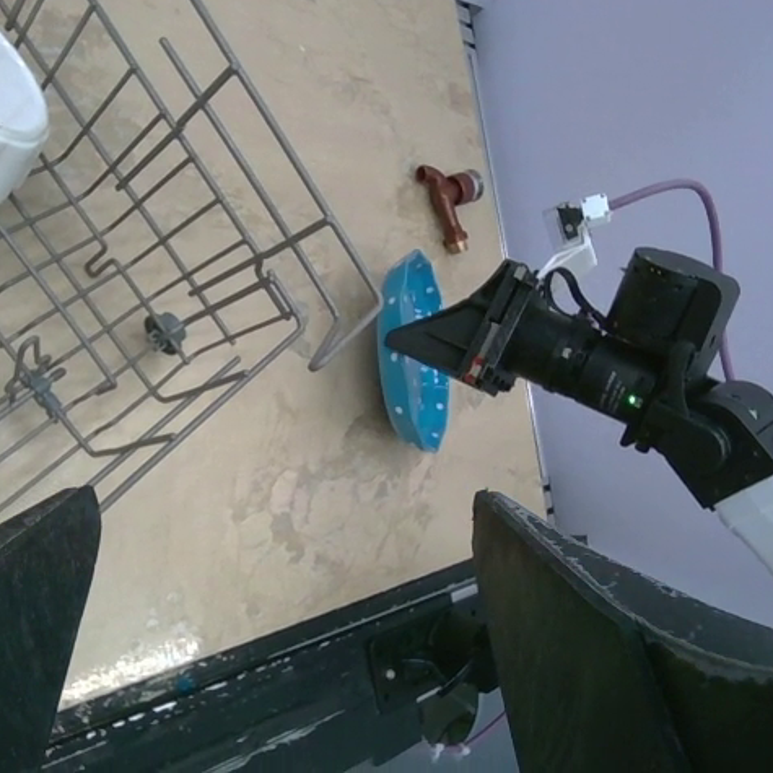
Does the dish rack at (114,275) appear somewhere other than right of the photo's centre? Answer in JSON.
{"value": "yes"}
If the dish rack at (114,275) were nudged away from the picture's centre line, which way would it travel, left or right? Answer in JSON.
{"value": "left"}
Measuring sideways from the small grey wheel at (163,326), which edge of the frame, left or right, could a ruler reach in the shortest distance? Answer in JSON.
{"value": "left"}
